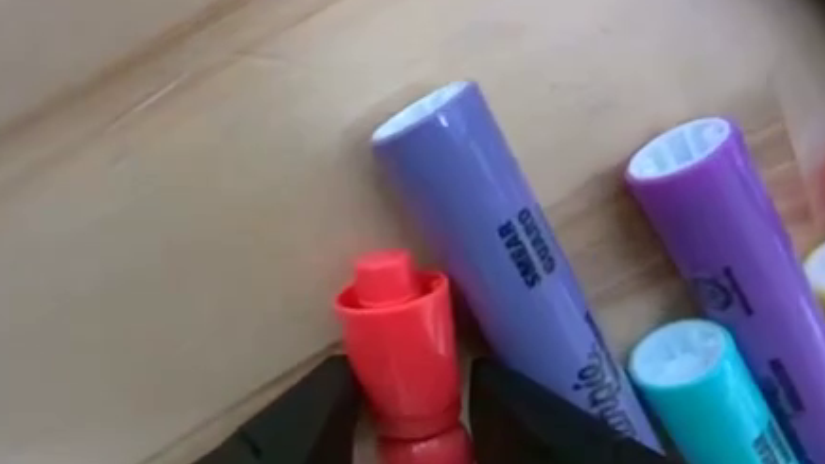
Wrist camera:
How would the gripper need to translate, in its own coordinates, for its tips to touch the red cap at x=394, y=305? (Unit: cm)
0.3 to the left / 1.9 up / 0.9 back
